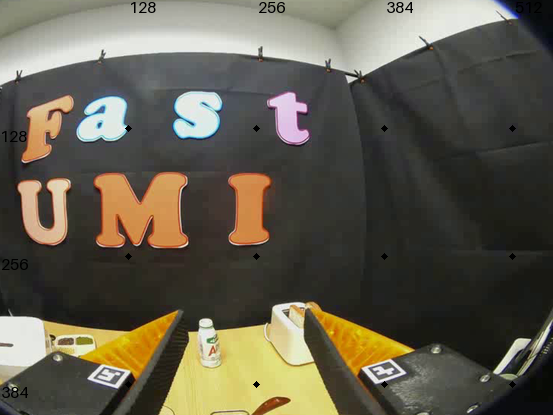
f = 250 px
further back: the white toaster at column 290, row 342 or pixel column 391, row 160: pixel column 391, row 160
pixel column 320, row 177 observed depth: 1.05 m
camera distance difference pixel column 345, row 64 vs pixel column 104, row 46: 0.79 m
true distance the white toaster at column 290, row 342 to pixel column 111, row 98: 1.21 m
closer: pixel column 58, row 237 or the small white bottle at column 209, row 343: the small white bottle at column 209, row 343
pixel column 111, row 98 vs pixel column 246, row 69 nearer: pixel column 111, row 98
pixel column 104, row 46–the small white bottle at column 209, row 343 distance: 1.53 m
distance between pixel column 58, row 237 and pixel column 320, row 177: 1.15 m
